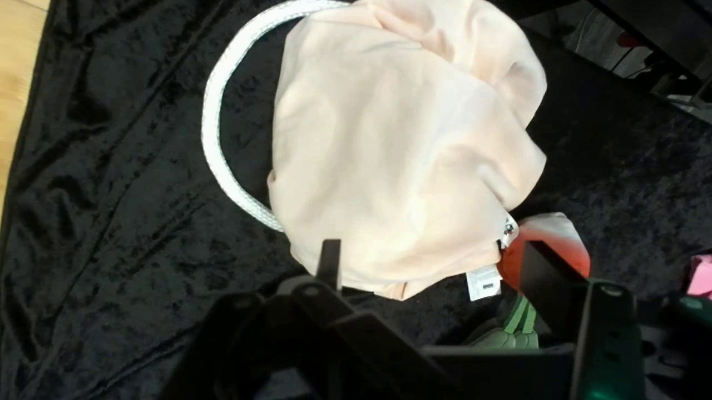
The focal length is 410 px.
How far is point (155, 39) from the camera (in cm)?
31.9
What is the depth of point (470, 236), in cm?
31.8
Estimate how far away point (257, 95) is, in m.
0.34
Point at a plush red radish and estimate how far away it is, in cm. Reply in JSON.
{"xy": [567, 248], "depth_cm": 34.1}
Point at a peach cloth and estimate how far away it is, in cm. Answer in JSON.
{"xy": [389, 144], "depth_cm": 28.3}
